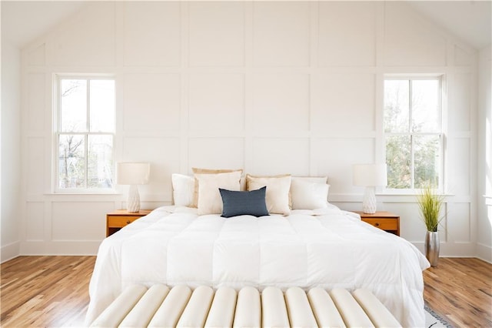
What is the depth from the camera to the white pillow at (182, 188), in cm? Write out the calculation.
Edge pixels: (182, 174), (182, 206)
Actual span across the line of sight ≈ 37.2 cm
Span in pixels = 206 - 174 = 32 px
Focal length ≈ 330 px
Distance from the camera = focal length * actual span / span in pixels = 330 * 37.2 / 32 = 383.6 cm
